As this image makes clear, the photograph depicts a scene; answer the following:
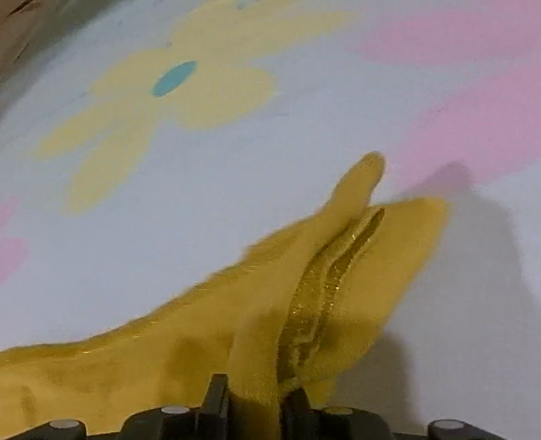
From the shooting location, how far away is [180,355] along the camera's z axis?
0.223 m

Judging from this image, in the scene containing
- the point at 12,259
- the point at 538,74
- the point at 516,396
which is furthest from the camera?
the point at 12,259

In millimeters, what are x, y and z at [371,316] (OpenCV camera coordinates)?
(35, 33, 173)

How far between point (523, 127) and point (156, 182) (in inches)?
9.78

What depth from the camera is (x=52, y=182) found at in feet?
1.514

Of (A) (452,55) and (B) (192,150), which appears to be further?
(B) (192,150)

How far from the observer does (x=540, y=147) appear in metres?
0.214

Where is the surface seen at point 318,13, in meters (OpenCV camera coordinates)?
(0.040, -0.168, 0.391)

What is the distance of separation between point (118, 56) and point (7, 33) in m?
0.515

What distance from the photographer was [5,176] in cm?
54.5

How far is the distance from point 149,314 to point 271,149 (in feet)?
0.410

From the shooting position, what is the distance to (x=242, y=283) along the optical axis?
9.12 inches

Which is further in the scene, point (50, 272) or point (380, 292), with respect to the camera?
point (50, 272)

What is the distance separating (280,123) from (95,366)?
0.188m

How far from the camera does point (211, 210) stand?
313mm

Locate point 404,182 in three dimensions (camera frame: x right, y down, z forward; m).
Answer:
(0.066, -0.019, 0.245)

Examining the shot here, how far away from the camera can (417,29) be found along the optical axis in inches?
12.42

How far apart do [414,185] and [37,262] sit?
1.007 ft

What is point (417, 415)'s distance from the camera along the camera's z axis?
173mm

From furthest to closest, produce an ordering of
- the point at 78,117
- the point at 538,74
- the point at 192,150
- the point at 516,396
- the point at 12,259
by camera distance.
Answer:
the point at 78,117, the point at 12,259, the point at 192,150, the point at 538,74, the point at 516,396

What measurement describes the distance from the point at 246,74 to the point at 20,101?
1.522 ft

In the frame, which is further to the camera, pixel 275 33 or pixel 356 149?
pixel 275 33

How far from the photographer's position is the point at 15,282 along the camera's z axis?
395mm
